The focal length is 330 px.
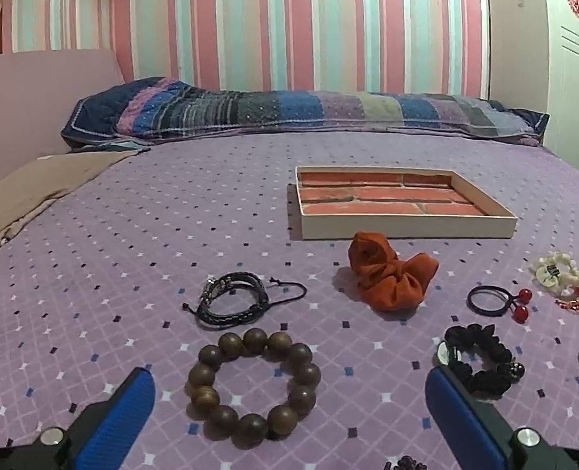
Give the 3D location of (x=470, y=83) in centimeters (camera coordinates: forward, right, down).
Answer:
(169.0, 112.5, -98.8)

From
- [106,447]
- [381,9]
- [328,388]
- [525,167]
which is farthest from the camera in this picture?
[381,9]

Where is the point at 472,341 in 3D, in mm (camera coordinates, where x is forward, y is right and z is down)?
(232, 153, 84)

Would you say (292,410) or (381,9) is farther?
(381,9)

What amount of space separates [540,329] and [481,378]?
0.402 ft

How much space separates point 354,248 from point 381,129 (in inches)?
40.54

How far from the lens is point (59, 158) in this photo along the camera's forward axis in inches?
35.01

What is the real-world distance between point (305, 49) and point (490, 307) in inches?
70.21

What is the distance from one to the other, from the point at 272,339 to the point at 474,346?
0.173 m

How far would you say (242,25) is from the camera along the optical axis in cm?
159.4

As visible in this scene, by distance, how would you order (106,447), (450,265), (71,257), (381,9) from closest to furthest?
(106,447) < (450,265) < (71,257) < (381,9)

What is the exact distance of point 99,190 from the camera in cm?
69.8

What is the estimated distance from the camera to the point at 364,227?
419mm

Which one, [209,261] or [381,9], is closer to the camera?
[209,261]

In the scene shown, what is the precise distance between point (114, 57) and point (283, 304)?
2.027 meters

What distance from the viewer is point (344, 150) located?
89.2cm

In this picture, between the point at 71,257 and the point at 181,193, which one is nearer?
the point at 71,257

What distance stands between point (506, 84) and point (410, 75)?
0.595 m

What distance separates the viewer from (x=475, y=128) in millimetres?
1236

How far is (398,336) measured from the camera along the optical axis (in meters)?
0.259

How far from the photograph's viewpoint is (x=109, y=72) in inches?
59.75

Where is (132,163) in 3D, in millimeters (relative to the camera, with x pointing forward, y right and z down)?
(908, -475, -227)

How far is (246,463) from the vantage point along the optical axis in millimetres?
166
